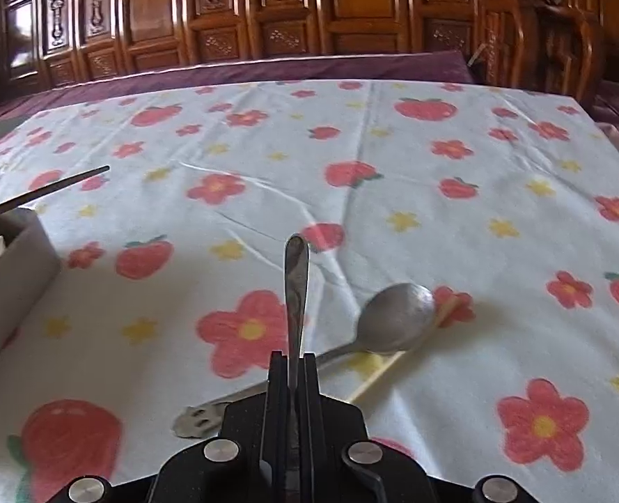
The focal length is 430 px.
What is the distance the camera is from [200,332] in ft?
0.86

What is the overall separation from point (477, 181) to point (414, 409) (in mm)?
241

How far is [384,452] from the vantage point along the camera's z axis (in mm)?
79

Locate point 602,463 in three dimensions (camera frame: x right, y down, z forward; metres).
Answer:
(0.154, 0.108, 0.164)

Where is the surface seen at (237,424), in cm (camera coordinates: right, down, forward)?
(-1.6, 3.9, 9.1)

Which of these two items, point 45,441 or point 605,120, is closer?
point 45,441

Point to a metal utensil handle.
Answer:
[296,293]

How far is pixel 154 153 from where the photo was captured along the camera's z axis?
0.48 meters

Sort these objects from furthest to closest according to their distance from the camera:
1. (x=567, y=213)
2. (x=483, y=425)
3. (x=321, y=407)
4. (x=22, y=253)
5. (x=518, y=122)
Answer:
(x=518, y=122) > (x=567, y=213) > (x=22, y=253) > (x=483, y=425) > (x=321, y=407)

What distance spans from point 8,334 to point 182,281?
5.81 inches

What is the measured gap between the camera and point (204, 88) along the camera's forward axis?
662mm

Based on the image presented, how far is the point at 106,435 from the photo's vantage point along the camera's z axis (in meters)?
0.21

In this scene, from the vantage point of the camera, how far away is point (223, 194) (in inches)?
15.34

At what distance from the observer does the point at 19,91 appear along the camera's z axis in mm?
1473

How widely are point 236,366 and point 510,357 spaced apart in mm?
161

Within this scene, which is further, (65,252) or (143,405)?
(65,252)

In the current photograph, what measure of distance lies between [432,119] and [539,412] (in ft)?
1.24

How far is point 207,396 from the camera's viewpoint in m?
0.23
